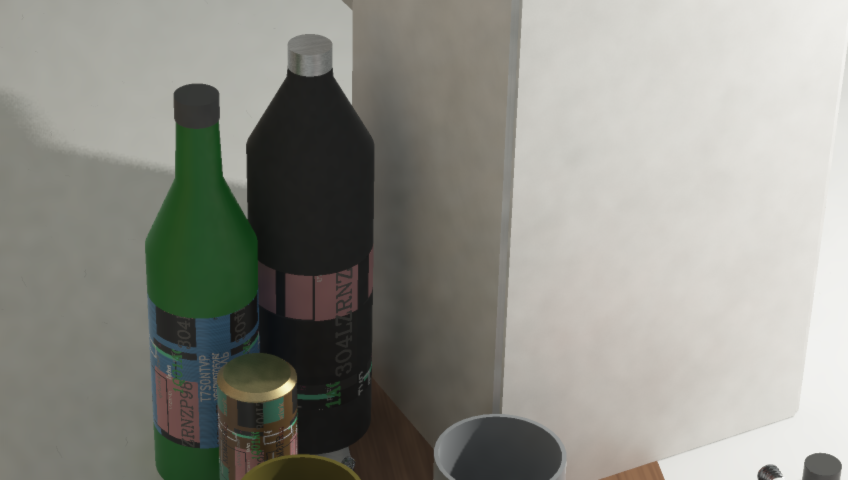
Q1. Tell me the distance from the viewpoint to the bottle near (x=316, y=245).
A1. About 1.64 meters

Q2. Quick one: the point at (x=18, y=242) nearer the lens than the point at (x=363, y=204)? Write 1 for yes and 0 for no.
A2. 0

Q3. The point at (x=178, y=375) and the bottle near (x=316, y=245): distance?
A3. About 0.13 meters

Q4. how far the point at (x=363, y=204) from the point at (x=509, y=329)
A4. About 0.14 meters

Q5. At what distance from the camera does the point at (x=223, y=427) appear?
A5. About 1.60 meters

